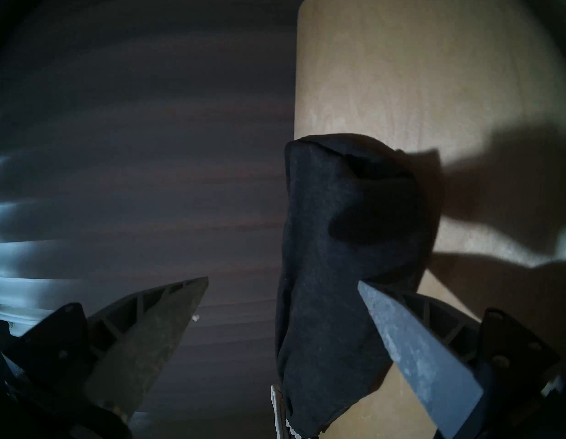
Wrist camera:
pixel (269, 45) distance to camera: 68.0 cm
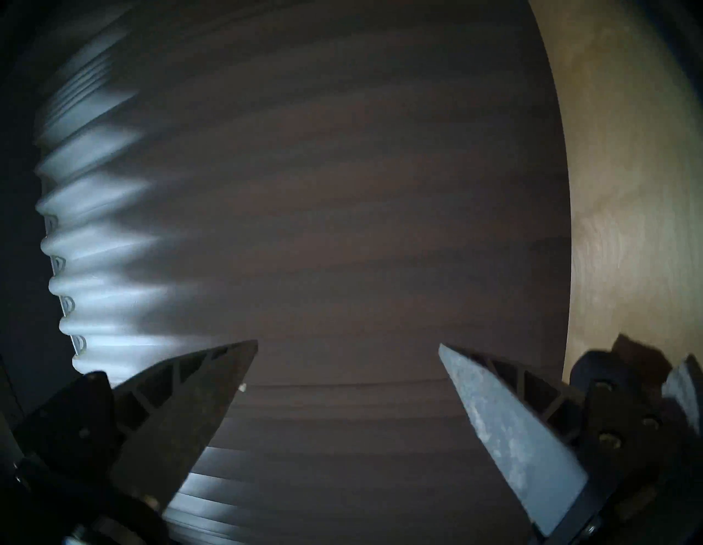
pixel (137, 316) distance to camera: 109.6 cm
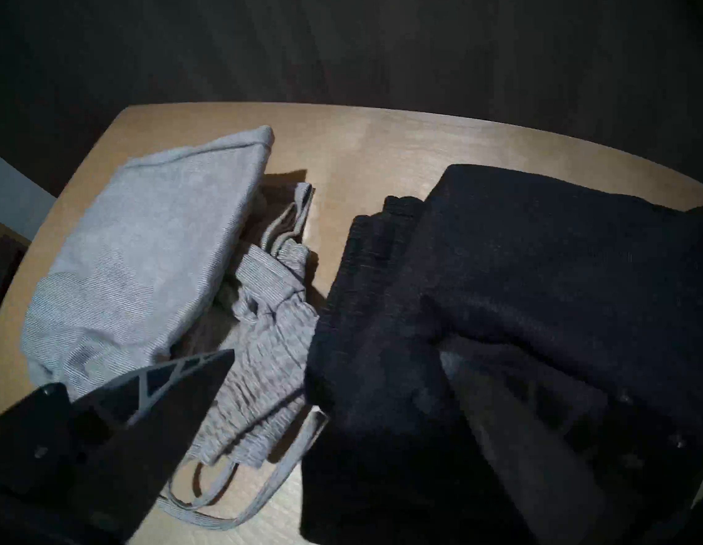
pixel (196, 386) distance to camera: 8.1 cm
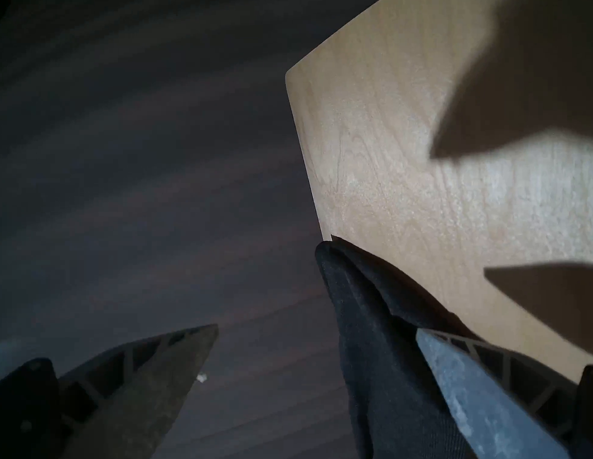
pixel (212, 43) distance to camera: 71.6 cm
